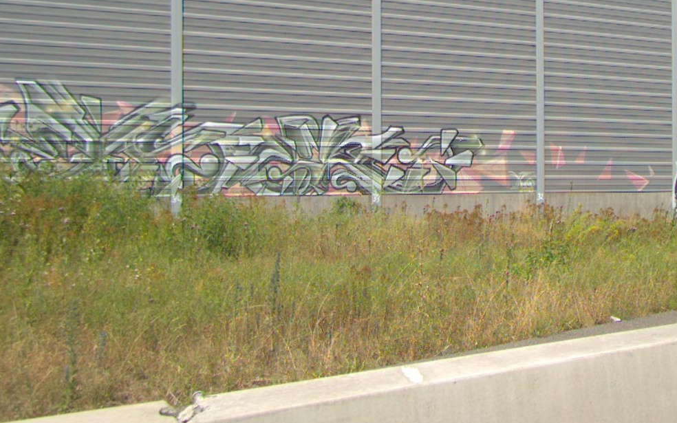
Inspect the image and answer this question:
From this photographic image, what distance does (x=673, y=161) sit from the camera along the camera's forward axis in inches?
644

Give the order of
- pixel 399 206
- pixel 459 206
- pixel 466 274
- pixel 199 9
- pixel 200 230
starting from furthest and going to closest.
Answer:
pixel 399 206 → pixel 199 9 → pixel 459 206 → pixel 200 230 → pixel 466 274

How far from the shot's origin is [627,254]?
9066mm

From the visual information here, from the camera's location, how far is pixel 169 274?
22.4ft

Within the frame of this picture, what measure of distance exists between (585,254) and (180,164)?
25.2 feet

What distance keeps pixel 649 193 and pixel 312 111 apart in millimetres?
8789

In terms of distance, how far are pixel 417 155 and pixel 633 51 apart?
6331mm

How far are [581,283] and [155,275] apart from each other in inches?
183

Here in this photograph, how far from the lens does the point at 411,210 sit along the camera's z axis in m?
13.0

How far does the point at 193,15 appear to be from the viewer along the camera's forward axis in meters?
13.1

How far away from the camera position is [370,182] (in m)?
12.9

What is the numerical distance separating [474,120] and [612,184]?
4.01 meters

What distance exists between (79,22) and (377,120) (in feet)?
19.3

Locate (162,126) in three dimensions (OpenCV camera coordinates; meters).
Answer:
(-3.26, -1.55, 13.05)

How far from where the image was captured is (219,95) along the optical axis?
13.3 metres

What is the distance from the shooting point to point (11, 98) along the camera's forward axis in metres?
12.3

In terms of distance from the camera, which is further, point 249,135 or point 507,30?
point 507,30

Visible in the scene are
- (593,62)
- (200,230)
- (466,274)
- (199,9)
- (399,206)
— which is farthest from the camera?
(593,62)

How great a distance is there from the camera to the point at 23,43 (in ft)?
40.5

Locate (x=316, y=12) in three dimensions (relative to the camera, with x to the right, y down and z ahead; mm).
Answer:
(-448, -3885, 13674)

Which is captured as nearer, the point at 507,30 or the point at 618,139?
the point at 507,30

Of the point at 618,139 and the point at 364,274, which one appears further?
the point at 618,139

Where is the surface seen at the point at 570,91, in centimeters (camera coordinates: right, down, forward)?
(549, -274, 1543)
